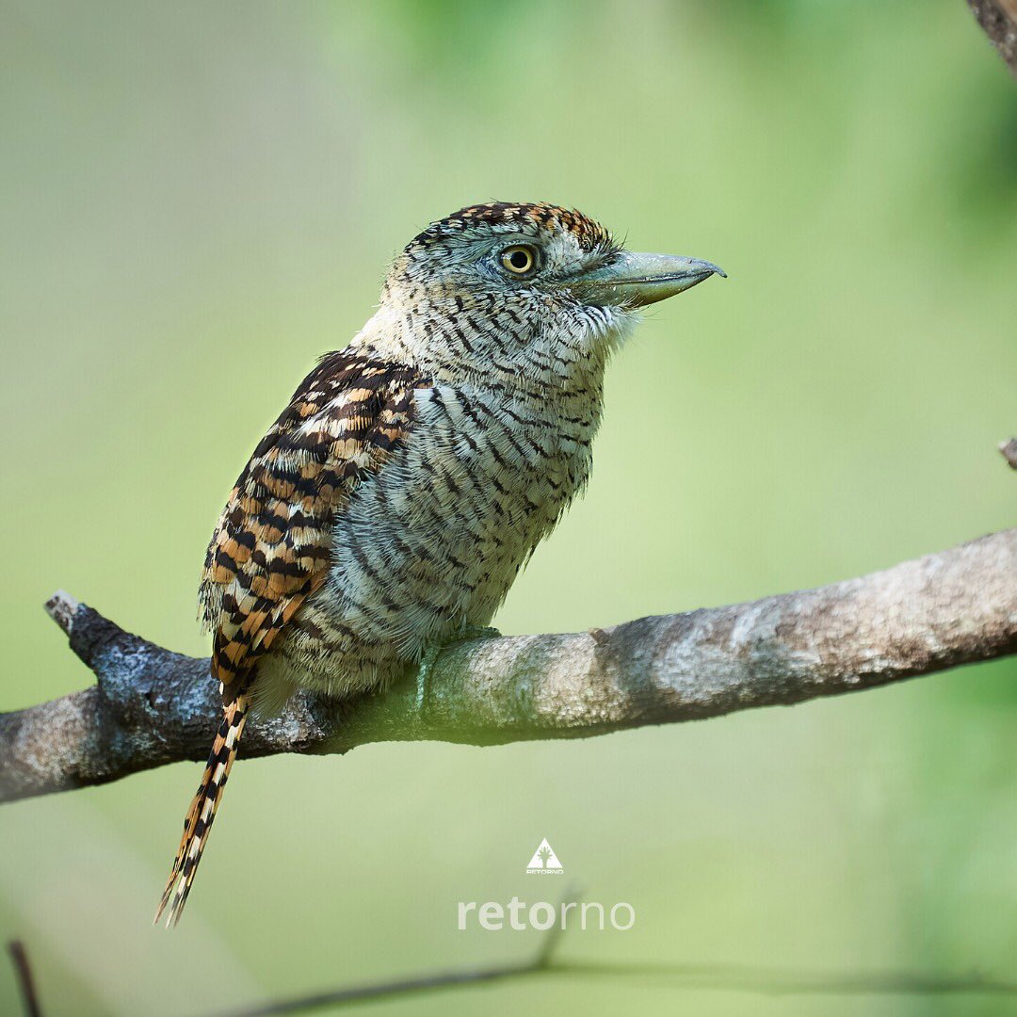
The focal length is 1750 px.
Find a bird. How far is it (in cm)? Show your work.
Position in the image: (415, 466)
Opposite edges: (155, 918), (593, 221)
Span in pixels = √((593 − 155)² + (918 − 221)²) = 823 px
Actual span ≈ 19.0 cm
Distance from the camera = focal length × actual span / span in pixels = 1750 × 19.0 / 823 = 40.4 cm
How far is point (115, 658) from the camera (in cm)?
43.8
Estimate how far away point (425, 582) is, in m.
0.399
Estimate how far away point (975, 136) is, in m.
0.447
